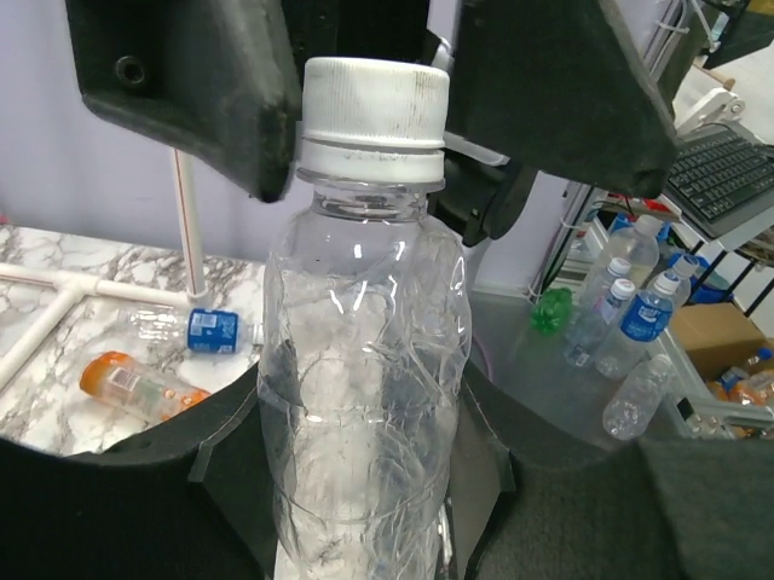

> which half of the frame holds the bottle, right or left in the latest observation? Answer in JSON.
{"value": "right"}
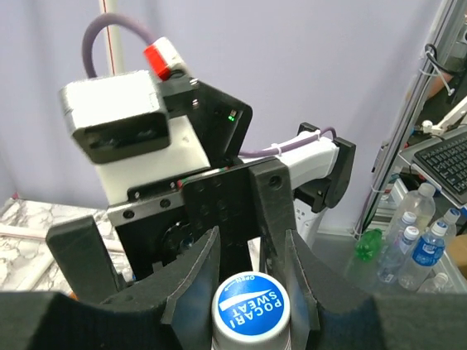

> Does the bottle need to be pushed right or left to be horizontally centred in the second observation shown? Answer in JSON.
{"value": "left"}
